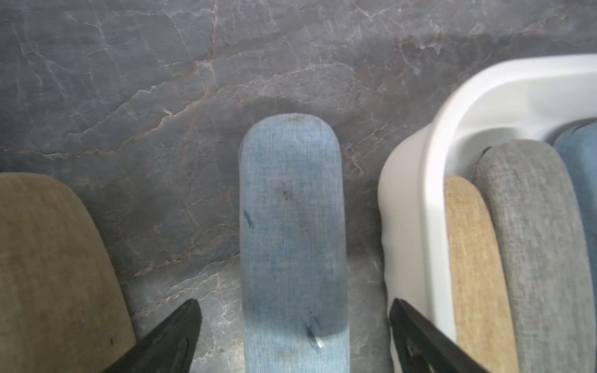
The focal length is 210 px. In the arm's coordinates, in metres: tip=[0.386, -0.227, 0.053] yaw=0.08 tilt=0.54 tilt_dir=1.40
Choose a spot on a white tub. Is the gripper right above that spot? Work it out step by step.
White tub: at (433, 194)
Spot straight below the gripper: (292, 294)
Error right in the picture ≈ 0.049 m
Error up in the picture ≈ 0.047 m
Picture right, in the arm's axes = (cos(yaw), sin(yaw)) = (cos(0.08), sin(0.08)) = (0.997, 0.080)
Picture up, in the arm's axes = (-sin(yaw), cos(yaw)) = (-0.080, 0.997)
Move = error right × picture right + error up × picture up = 0.049 × (0.997, 0.080) + 0.047 × (-0.080, 0.997) = (0.045, 0.051) m
Target = tip + move = (0.386, -0.227) + (0.045, 0.051) = (0.431, -0.176) m
Length of the move = √(0.045² + 0.051²) = 0.068 m
Lined up (within 0.02 m)? 0.068 ≥ 0.02, so no
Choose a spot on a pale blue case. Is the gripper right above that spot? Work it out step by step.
Pale blue case: at (290, 209)
Spot straight below the gripper: (292, 294)
Error right in the picture ≈ -0.001 m
Error up in the picture ≈ 0.041 m
Picture right, in the arm's axes = (cos(yaw), sin(yaw)) = (cos(0.08), sin(0.08)) = (0.997, 0.080)
Picture up, in the arm's axes = (-sin(yaw), cos(yaw)) = (-0.080, 0.997)
Move = error right × picture right + error up × picture up = -0.001 × (0.997, 0.080) + 0.041 × (-0.080, 0.997) = (-0.004, 0.041) m
Target = tip + move = (0.386, -0.227) + (-0.004, 0.041) = (0.382, -0.186) m
Length of the move = √((-0.004)² + 0.041²) = 0.041 m
Lined up (within 0.02 m)? 0.041 ≥ 0.02, so no
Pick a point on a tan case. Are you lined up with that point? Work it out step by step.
Tan case: at (48, 258)
Spot straight below the gripper: (292, 294)
Error right in the picture ≈ -0.103 m
Error up in the picture ≈ 0.023 m
Picture right, in the arm's axes = (cos(yaw), sin(yaw)) = (cos(0.08), sin(0.08)) = (0.997, 0.080)
Picture up, in the arm's axes = (-sin(yaw), cos(yaw)) = (-0.080, 0.997)
Move = error right × picture right + error up × picture up = -0.103 × (0.997, 0.080) + 0.023 × (-0.080, 0.997) = (-0.105, 0.015) m
Target = tip + move = (0.386, -0.227) + (-0.105, 0.015) = (0.281, -0.212) m
Length of the move = √((-0.105)² + 0.015²) = 0.106 m
Lined up (within 0.02 m)? 0.106 ≥ 0.02, so no
